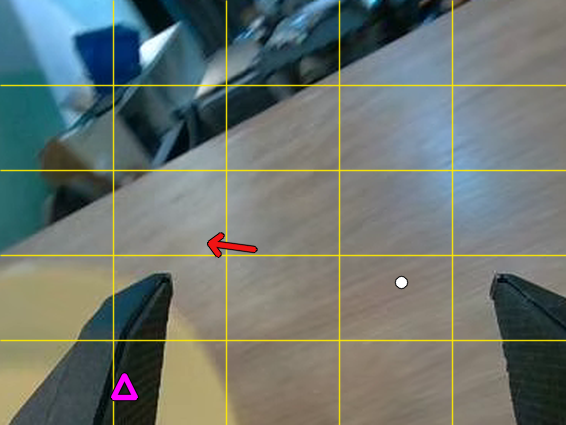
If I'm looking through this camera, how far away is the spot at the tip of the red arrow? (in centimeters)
48.8 centimeters
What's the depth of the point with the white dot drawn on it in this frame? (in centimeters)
32.8 centimeters
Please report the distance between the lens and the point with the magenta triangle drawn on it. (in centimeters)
8.0 centimeters
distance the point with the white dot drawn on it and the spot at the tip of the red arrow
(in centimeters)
20.0 centimeters
